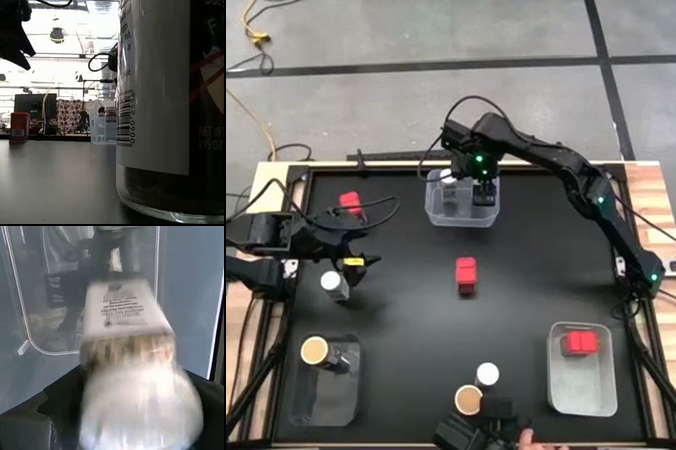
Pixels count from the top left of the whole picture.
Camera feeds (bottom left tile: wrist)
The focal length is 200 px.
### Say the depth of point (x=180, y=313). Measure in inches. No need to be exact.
About 7 inches.

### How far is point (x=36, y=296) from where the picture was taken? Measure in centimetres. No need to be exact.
About 16 centimetres.

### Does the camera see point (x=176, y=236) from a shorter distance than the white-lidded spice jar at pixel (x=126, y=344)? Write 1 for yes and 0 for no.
0

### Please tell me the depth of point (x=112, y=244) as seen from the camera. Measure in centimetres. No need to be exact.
About 15 centimetres.

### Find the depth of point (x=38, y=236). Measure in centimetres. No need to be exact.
About 15 centimetres.

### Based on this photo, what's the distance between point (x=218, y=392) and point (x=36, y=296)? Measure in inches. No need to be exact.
About 6 inches.

